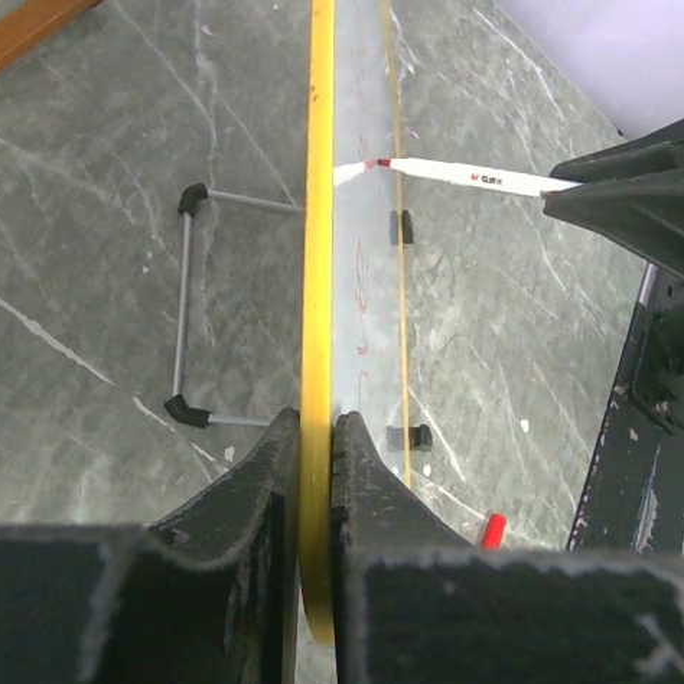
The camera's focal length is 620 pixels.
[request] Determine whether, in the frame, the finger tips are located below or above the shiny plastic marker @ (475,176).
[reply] Below.
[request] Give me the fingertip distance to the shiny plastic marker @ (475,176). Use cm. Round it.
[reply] Roughly 18 cm.
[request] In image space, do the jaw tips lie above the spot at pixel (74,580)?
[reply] Yes.
